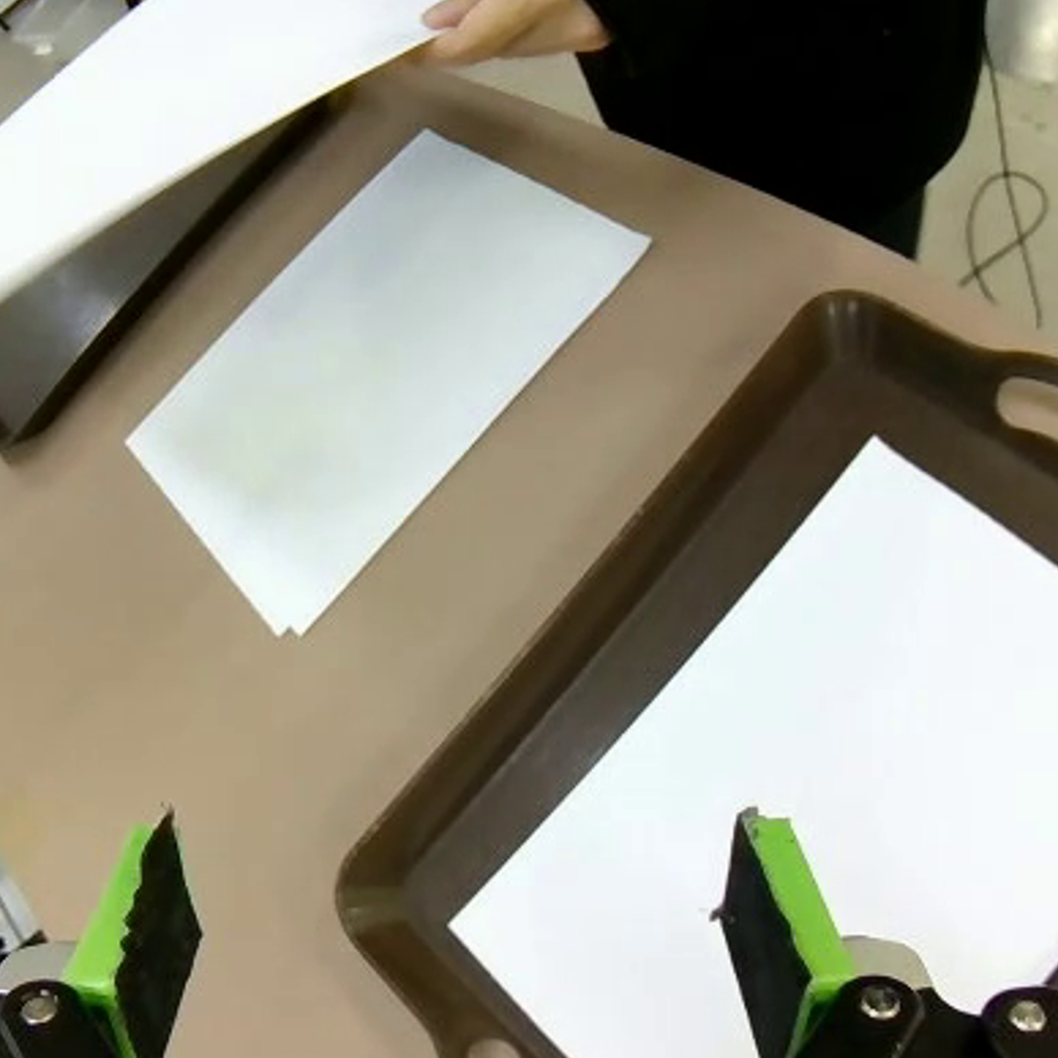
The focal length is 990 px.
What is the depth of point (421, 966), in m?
0.41
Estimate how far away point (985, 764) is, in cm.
35.9
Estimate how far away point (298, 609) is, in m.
0.53
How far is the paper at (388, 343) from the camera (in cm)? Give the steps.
Real size ~ 29.9 cm
Endpoints: (208, 544), (533, 183)
Apparent size = sqrt((533 - 208)**2 + (544 - 183)**2) = 486 px
Distance = focal length * real size / apparent size = 990 * 29.9 / 486 = 60.9 cm
